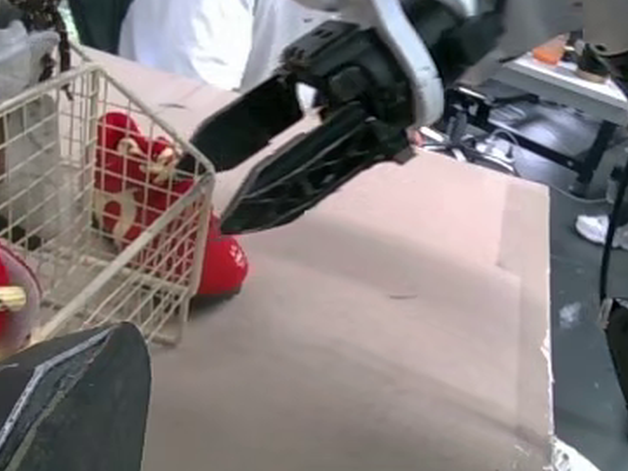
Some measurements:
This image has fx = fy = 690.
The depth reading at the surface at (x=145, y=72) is 71.9 centimetres.
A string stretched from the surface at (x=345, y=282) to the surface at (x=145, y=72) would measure 38.3 centimetres.
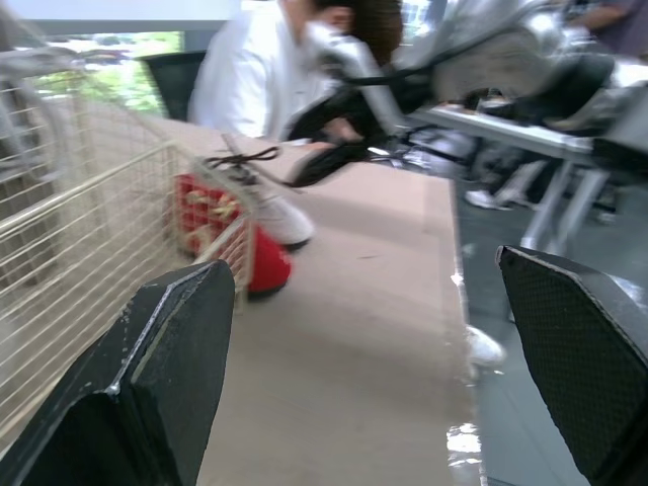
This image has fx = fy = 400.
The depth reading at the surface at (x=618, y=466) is 6.3 centimetres.
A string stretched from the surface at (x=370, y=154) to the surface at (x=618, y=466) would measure 28.6 centimetres.
